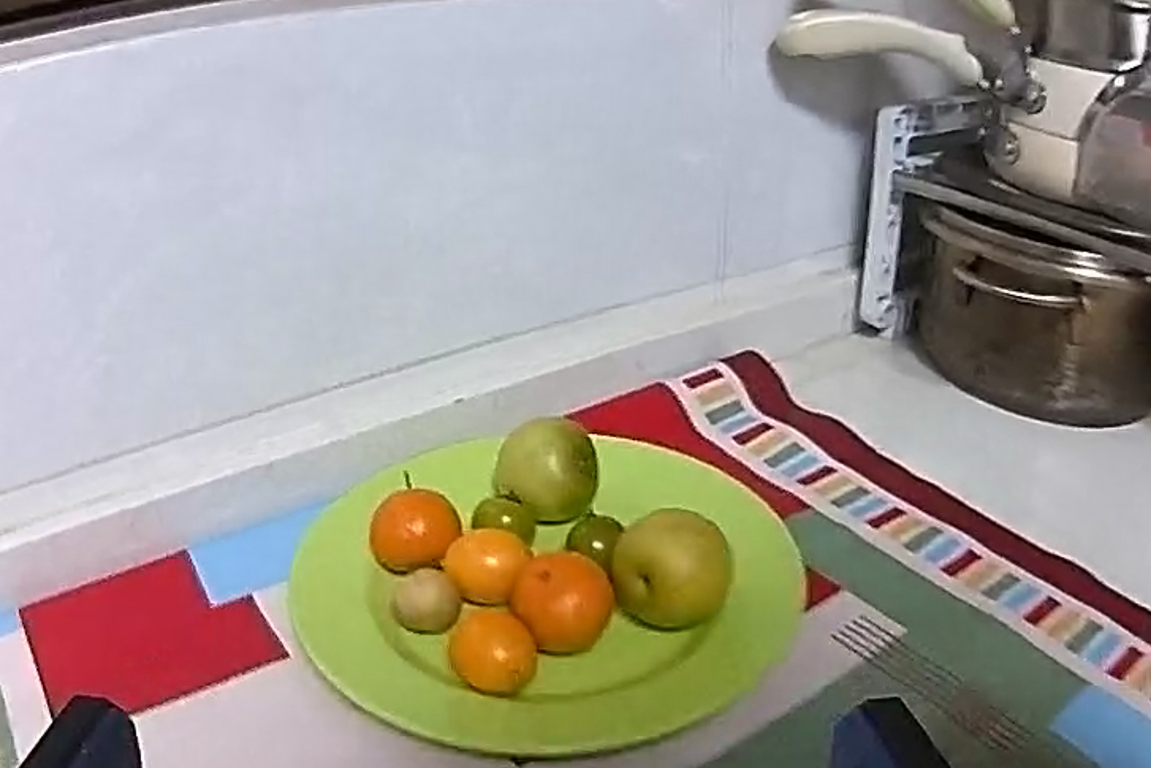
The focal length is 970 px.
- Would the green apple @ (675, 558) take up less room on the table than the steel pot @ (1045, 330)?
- Yes.
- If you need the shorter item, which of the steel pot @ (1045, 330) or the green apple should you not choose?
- The steel pot.
